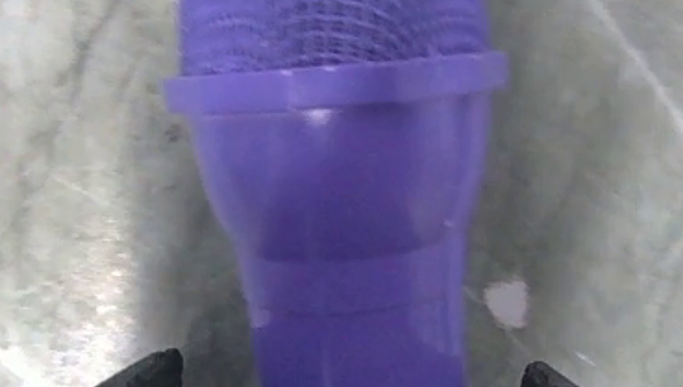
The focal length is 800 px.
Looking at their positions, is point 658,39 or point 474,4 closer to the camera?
point 474,4

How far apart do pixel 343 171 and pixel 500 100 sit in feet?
0.179

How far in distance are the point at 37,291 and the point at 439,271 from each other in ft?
0.260

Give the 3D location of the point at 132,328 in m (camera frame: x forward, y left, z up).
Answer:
(0.153, 0.040, -0.026)

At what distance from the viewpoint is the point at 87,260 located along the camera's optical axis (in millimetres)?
151

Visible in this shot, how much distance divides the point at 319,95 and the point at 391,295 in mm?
31

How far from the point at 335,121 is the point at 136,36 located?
5.9 cm

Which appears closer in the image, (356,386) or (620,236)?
(356,386)

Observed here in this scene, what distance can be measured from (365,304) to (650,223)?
70 mm

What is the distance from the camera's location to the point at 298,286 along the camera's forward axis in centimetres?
11.5

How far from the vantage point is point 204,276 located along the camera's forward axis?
0.152m

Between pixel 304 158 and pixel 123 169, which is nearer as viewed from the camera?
pixel 304 158

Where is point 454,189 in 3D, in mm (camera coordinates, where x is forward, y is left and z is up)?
(113, -16, 0)

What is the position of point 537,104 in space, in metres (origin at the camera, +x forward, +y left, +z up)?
(0.150, -0.037, 0.016)

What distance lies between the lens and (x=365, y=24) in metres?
0.102

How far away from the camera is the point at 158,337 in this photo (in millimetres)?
153

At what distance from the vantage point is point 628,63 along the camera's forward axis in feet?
0.492

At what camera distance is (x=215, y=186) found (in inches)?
4.65

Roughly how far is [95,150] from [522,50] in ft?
0.263

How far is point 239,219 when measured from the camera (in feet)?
0.383

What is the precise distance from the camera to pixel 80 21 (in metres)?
0.146
